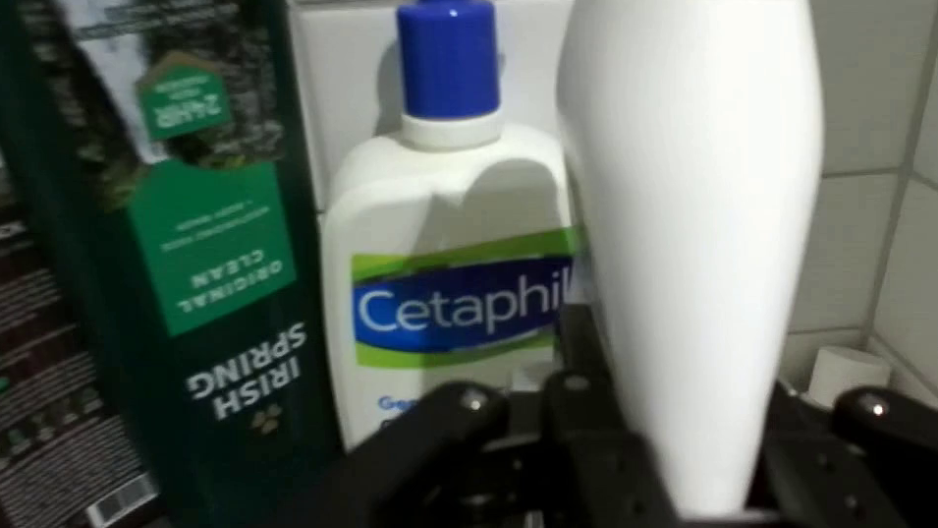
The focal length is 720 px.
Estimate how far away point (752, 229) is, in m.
0.105
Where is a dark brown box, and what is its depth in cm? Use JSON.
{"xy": [7, 389], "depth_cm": 23.0}
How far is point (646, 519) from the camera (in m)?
0.086
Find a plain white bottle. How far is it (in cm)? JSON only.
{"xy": [692, 182], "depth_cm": 10.4}
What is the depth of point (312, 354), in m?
0.259
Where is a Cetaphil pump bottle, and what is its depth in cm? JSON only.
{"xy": [447, 212], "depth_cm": 21.6}
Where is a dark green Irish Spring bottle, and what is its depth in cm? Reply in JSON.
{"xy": [154, 221], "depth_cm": 20.2}
